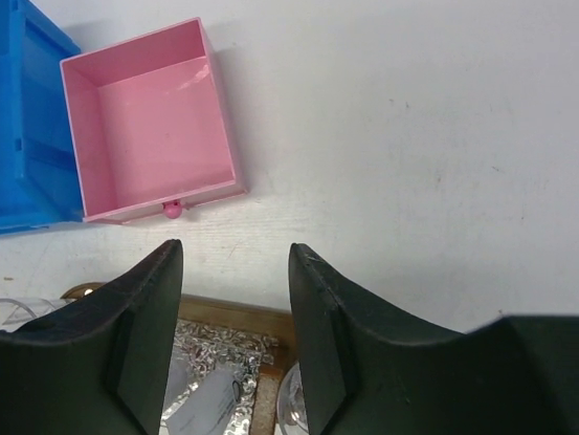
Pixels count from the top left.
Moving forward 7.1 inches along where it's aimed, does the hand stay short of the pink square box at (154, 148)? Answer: yes
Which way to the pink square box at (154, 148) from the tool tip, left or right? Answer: left
